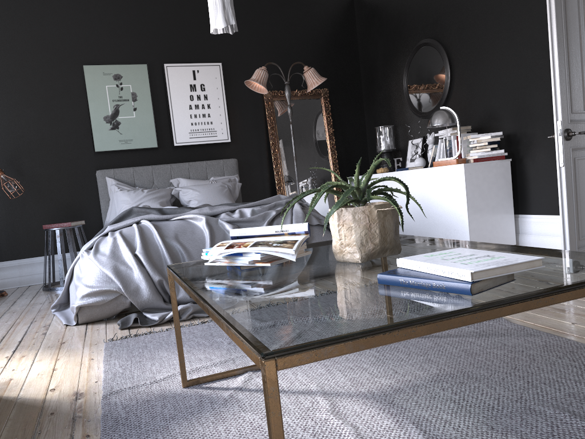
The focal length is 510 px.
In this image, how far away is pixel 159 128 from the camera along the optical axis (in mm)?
6579

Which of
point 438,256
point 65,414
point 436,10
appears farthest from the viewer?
point 436,10

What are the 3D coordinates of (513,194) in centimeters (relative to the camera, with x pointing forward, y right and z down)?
(507, 221, -35)

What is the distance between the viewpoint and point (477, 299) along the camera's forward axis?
1098mm

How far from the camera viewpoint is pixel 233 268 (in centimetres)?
192

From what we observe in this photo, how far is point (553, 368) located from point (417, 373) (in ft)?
1.77

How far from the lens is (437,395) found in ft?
6.31

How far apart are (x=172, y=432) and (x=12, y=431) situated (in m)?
0.70

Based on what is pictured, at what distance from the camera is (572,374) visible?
78.0 inches

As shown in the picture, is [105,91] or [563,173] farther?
[105,91]

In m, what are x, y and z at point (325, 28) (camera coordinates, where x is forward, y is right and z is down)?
(7.33, 0.48, -2.90)

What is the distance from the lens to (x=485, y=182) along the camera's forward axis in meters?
4.82

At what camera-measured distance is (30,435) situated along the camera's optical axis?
6.49 feet

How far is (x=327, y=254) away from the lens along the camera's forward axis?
2.02 m

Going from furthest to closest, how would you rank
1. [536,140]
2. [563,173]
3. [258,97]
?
[258,97]
[536,140]
[563,173]

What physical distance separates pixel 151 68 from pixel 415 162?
354 cm

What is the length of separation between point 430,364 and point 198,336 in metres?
1.44

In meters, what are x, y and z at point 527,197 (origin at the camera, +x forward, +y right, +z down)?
(4.91, 2.27, -0.31)

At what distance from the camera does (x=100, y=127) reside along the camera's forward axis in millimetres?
6281

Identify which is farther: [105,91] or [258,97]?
[258,97]

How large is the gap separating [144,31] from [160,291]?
4138mm

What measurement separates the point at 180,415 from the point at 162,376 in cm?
47

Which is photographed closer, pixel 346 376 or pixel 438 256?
pixel 438 256
